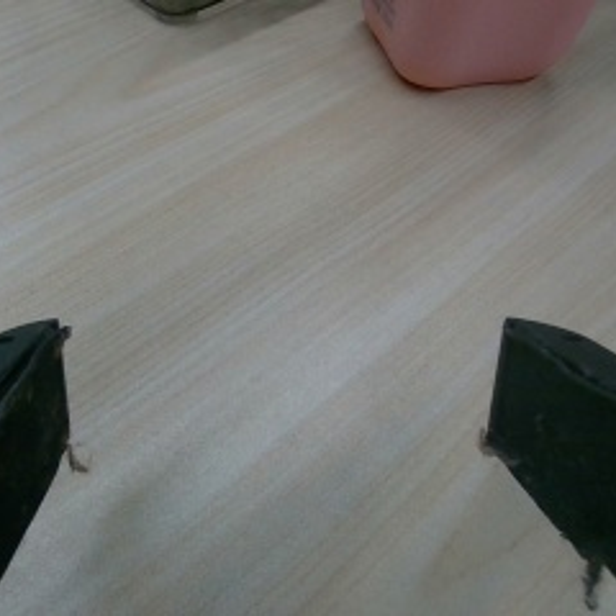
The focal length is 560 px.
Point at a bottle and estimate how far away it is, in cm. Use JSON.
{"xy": [458, 44], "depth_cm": 19.8}
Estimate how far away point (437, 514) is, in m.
0.123
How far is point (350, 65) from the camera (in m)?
0.229
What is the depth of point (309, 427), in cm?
13.4
